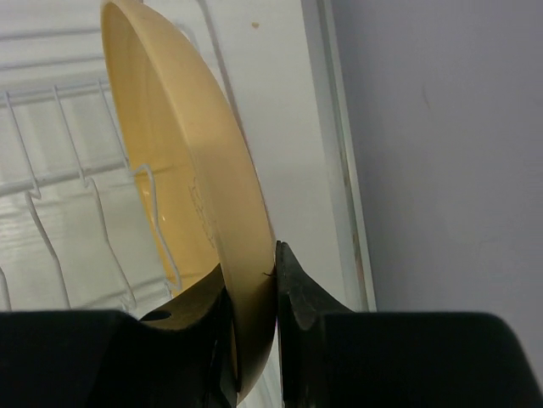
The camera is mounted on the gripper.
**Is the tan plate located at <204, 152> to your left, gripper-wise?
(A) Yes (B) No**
(A) Yes

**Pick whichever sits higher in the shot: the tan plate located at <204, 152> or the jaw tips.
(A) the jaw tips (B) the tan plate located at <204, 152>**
(B) the tan plate located at <204, 152>

